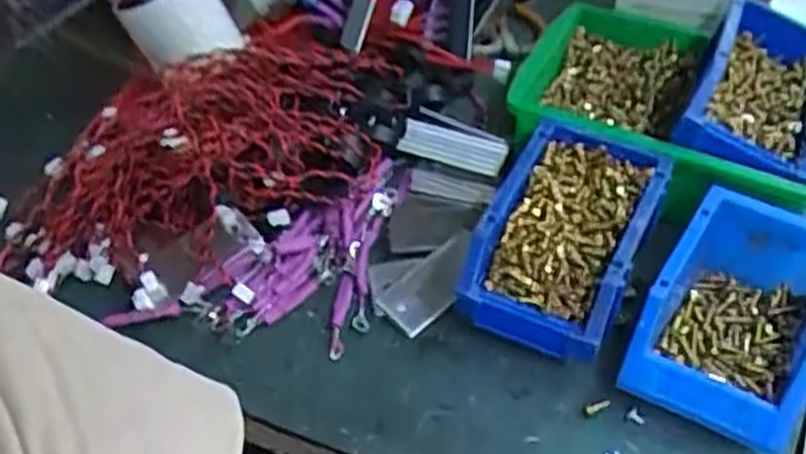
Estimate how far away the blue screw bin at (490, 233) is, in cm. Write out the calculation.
Opposite edges: (600, 138), (515, 343)
Real size ≈ 15.8 cm
Size in the image = √((600 − 515)² + (343 − 138)²) = 222 px
Focal length ≈ 810 px
Distance = focal length × real size ÷ size in the image = 810 × 15.8 ÷ 222 = 57.6 cm
